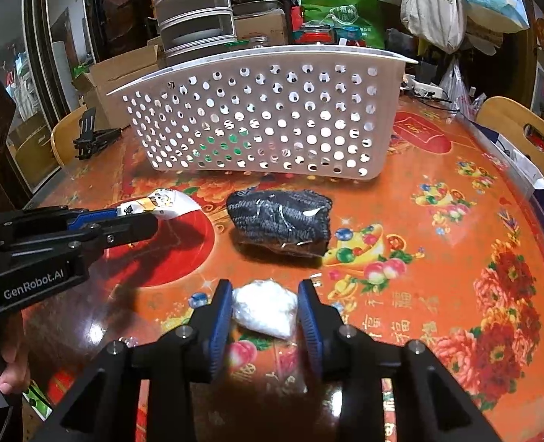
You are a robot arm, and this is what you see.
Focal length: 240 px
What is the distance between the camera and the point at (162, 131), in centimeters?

About 21.2 centimeters.

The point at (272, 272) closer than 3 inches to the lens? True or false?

False.

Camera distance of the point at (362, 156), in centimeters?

About 19.1 centimeters.

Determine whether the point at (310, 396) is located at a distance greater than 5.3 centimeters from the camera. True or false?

True.

